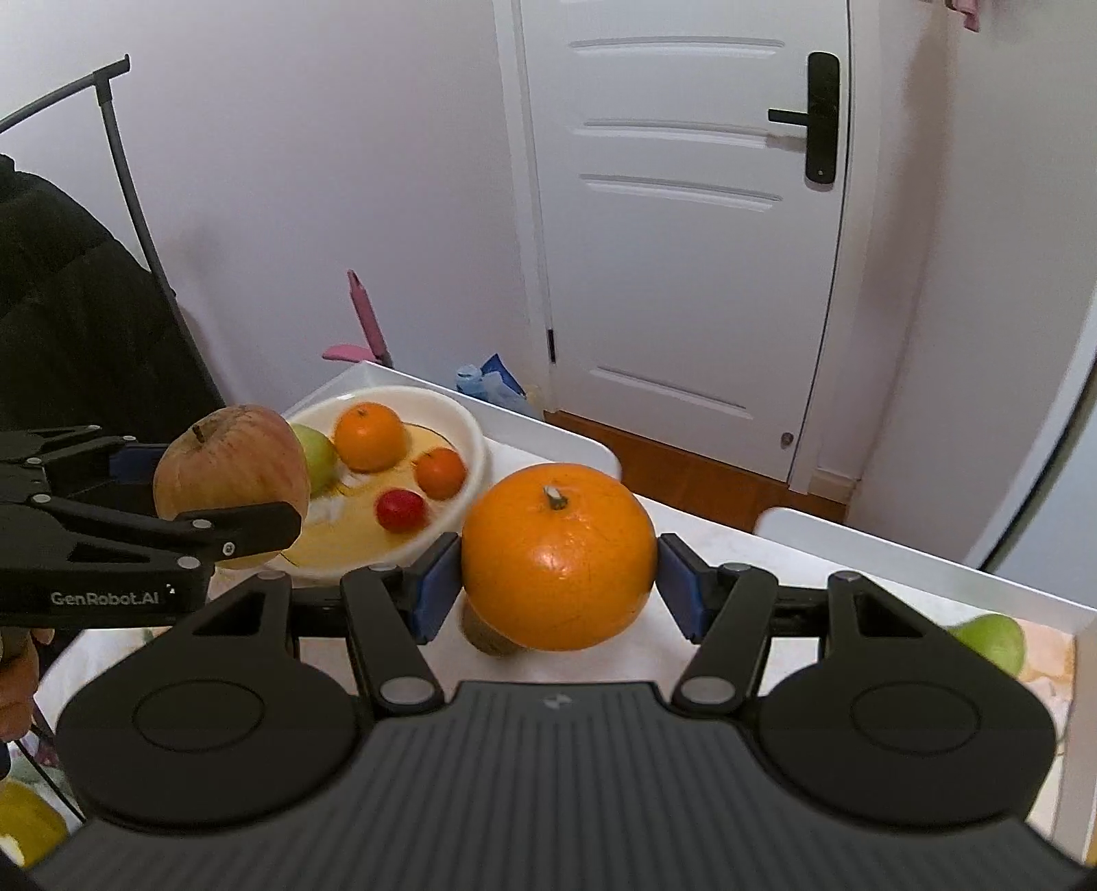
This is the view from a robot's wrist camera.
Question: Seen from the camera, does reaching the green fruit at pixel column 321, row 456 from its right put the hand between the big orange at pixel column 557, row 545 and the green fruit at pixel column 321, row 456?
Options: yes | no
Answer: yes

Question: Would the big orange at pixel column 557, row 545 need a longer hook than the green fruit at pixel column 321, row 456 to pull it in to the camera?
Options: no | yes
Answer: no

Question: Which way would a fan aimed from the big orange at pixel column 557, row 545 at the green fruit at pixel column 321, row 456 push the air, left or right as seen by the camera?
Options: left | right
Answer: left

